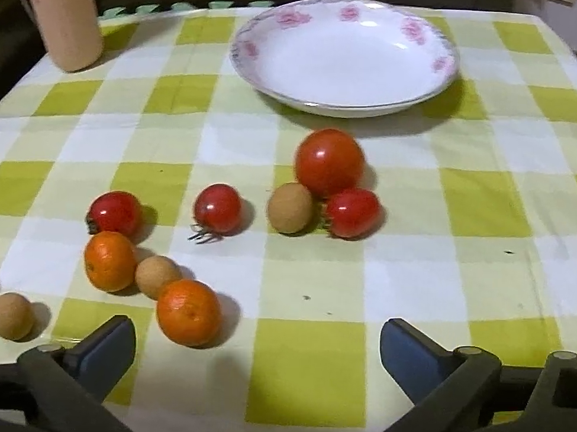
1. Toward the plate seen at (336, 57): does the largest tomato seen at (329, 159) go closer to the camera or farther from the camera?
farther
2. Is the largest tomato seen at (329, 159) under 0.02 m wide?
No
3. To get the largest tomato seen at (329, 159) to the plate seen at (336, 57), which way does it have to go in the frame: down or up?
up
